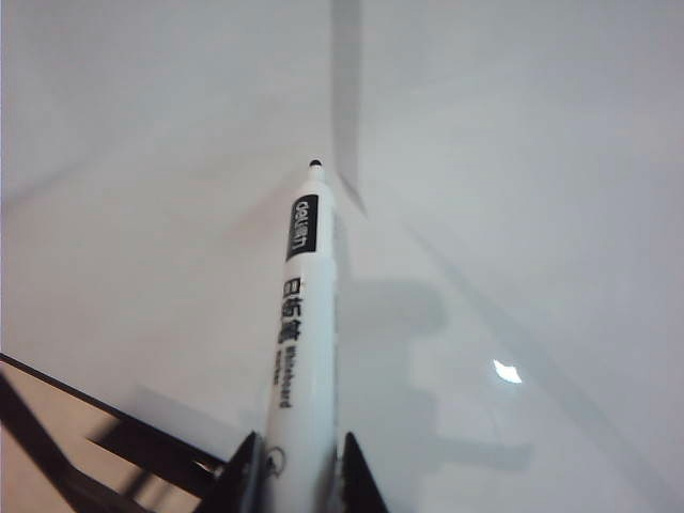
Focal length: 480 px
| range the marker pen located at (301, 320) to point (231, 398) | 296 millimetres |
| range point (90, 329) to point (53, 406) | 182 millimetres |
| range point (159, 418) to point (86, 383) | 101 millimetres |
